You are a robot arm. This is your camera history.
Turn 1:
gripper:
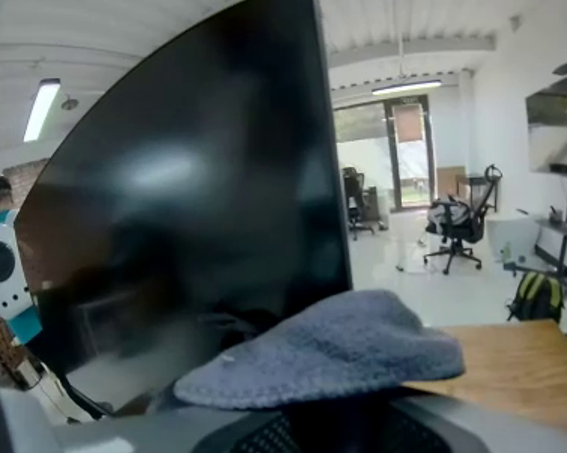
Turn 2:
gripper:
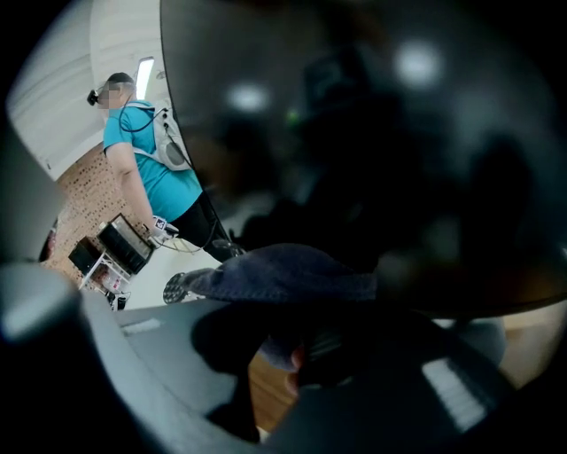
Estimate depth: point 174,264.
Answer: approx. 5.4 feet
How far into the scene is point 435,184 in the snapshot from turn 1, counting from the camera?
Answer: approx. 12.9 feet
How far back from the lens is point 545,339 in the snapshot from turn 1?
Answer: approx. 0.7 feet
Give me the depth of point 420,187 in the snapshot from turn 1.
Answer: approx. 14.1 feet
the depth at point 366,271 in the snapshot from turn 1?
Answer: approx. 7.5 feet
